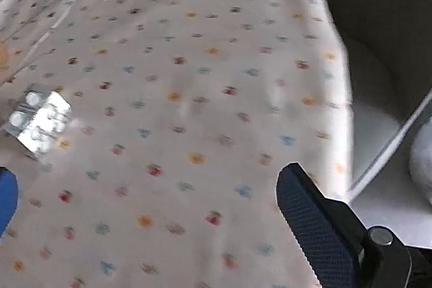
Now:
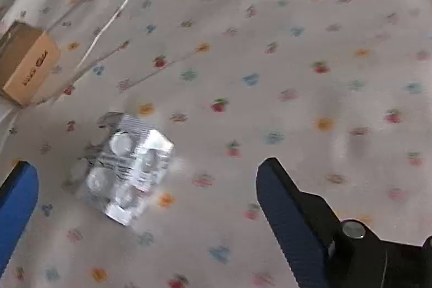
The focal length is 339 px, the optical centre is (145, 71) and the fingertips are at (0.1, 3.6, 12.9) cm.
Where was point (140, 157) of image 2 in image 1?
[45, 108]
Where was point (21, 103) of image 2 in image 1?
out of view
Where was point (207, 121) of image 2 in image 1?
[96, 95]
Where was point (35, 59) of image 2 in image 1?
out of view
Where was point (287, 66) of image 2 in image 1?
[156, 60]
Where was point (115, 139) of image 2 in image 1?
[30, 96]
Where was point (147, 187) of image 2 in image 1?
[49, 129]
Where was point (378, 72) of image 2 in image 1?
[225, 62]
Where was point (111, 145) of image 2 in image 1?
[27, 99]
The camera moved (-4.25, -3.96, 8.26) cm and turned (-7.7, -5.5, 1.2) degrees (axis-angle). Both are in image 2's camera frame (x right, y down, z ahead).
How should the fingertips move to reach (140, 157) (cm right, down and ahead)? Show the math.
Match in image 1: (45, 108)
Lens distortion: small
With the camera's turn undone = (45, 108) rotated by (7.7, 5.5, -1.2) degrees = (80, 64)
Shift in y = 64 - 157 = -93 px
Pixels from centre = 64 - 71 = -7 px
Depth = (focal length * move down - pixels from centre * move ahead) / shift = (339 * (-3.96) - (-7) * 8.26) / (-93) = (-1342.44 - (-57.82)) / (-93) = -1284.62 / (-93) = 13.8 cm
Right of the camera = (x - centre x) * depth / focal length = (140 - 145) * 13.8 / 339 = -0.2 cm
Down from the camera = (y - centre y) * depth / focal length = (157 - 71) * 13.8 / 339 = 3.5 cm
From the fingertips = (right, down, depth) - fingertips = (-0.2, 3.5, 13.8) - (0.1, 3.6, 12.9) = (-0.3, -0.1, 0.9) cm
If I closed now, would that point be between the fingertips? maybe
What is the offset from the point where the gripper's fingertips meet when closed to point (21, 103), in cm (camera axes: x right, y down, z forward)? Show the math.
Match in image 1: out of view, so can't triangulate
Estimated depth ≈ 20.1 cm
Right of the camera ≈ -7.8 cm
Down from the camera ≈ 2.0 cm
From the fingertips = (right, down, depth) - fingertips = (-7.8, 2.0, 20.1) - (0.1, 3.6, 12.9) = (-7.9, -1.6, 7.2) cm
If I closed now, would that point be between the fingertips? no
